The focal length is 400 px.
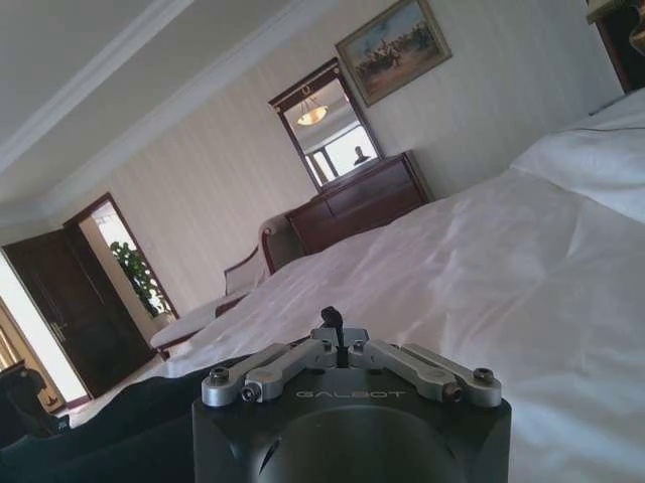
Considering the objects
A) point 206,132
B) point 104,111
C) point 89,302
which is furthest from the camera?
point 89,302

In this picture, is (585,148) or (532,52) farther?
(532,52)

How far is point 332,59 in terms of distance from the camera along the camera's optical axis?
335.7 cm

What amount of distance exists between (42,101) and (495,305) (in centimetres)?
374.1

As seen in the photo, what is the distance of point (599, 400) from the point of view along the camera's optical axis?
0.28 metres

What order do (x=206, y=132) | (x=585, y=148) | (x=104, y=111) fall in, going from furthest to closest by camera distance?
(x=206, y=132)
(x=104, y=111)
(x=585, y=148)

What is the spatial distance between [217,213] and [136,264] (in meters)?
1.68

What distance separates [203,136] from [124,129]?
83.4 cm

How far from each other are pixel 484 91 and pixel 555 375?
3301mm

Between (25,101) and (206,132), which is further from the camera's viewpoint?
(206,132)

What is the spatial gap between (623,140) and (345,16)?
3.12 metres

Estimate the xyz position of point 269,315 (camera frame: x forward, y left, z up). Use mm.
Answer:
(1091, 135, -194)

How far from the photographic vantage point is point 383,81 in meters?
3.33

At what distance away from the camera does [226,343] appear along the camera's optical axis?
3.314ft

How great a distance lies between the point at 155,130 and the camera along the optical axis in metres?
4.10

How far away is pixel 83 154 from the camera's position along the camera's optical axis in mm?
4116

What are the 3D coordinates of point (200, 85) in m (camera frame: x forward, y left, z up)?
(3.810, 1.148, 1.558)

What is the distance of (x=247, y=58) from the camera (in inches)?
143.12

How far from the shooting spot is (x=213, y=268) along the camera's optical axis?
4347 mm

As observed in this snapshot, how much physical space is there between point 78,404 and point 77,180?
100.53 inches

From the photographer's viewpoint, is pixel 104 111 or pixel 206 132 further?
pixel 206 132

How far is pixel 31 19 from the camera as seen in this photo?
229.5 cm

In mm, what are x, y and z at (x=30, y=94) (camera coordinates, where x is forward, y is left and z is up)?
(2935, 2159, 1138)
